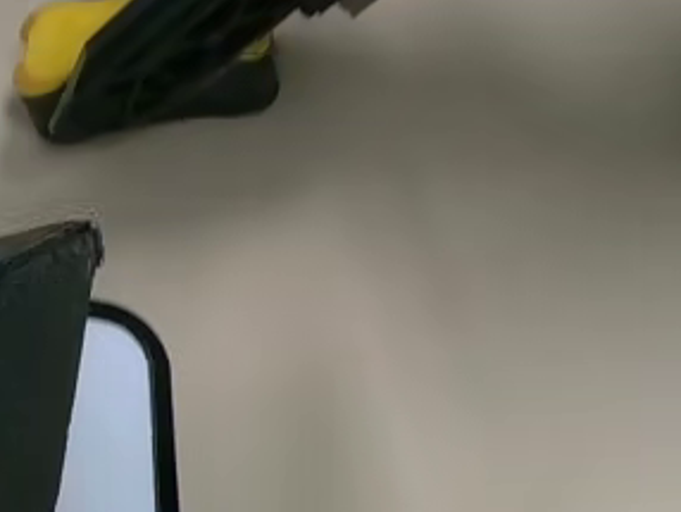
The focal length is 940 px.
Question: depth of pixel (353, 215) relative to pixel (53, 306), how much more
a: 318mm
b: 147mm
c: 68mm
Answer: b: 147mm

Question: depth of pixel (75, 144) relative to pixel (434, 339), how much more
a: 97mm
b: 146mm
c: 43mm
d: 64mm
Answer: c: 43mm

Question: Tell me the distance between pixel (75, 144) and pixel (208, 67).
a: 20mm
b: 30mm
c: 46mm
Answer: c: 46mm

Question: How far from the camera would you say pixel (320, 136) is?
a: 152mm
b: 415mm
c: 251mm
Answer: c: 251mm

